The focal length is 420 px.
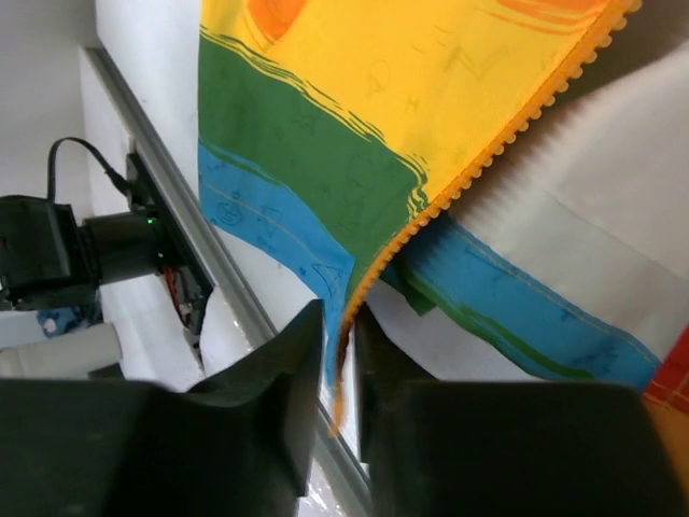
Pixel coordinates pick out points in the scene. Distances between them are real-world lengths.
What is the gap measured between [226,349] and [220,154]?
172 mm

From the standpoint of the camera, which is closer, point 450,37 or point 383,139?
point 450,37

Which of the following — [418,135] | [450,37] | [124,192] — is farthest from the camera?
[124,192]

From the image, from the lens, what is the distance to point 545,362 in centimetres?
12.2

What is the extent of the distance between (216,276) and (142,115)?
19.9 cm

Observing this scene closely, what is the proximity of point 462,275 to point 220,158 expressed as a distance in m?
0.16

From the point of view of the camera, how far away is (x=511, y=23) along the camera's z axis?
0.11 meters

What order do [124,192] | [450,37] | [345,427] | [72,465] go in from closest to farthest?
[72,465] → [450,37] → [345,427] → [124,192]

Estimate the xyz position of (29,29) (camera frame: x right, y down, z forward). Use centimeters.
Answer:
(-36.3, -25.2, 46.8)

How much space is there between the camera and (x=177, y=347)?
0.48 m

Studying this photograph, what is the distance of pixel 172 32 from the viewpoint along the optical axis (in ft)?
1.01

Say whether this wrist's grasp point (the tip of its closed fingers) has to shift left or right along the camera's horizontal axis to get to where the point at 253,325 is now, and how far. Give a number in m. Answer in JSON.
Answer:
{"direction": "left", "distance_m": 0.068}

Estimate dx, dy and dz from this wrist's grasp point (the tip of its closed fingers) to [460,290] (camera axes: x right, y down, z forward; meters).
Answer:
(0.041, -0.008, -0.009)

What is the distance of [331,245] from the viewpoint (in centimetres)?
20.4

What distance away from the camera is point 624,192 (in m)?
0.10

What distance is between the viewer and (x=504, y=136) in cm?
11.8

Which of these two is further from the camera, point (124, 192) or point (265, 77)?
point (124, 192)

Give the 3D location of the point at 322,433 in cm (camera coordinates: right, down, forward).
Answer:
(-2.0, 11.2, 26.4)

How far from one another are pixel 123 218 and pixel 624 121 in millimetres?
395

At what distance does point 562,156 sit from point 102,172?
25.45 inches

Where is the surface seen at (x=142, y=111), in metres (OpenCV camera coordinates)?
(-0.205, -0.140, 0.406)

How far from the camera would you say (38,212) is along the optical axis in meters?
0.32

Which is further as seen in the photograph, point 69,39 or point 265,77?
point 69,39

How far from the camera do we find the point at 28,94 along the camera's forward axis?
0.52 meters

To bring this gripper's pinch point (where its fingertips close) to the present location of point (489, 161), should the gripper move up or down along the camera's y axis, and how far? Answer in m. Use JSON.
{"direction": "up", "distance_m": 0.047}

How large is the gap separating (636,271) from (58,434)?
117 mm

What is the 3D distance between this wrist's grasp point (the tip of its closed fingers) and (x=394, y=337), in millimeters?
50
